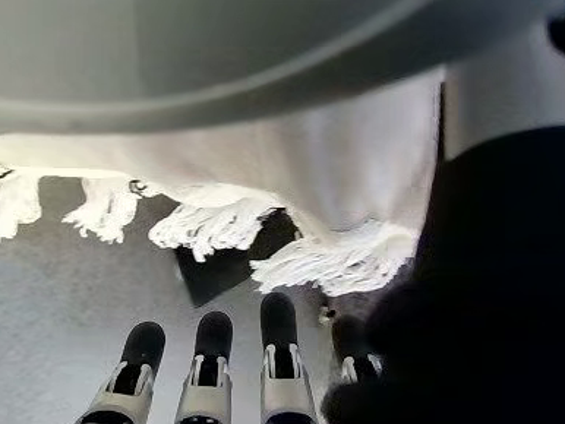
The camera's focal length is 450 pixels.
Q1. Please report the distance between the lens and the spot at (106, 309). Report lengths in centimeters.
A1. 42.8 cm

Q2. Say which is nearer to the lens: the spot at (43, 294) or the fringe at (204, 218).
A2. the fringe at (204, 218)

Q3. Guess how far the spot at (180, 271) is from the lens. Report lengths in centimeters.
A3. 51.7 cm

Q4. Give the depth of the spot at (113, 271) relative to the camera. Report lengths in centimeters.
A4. 43.3 cm

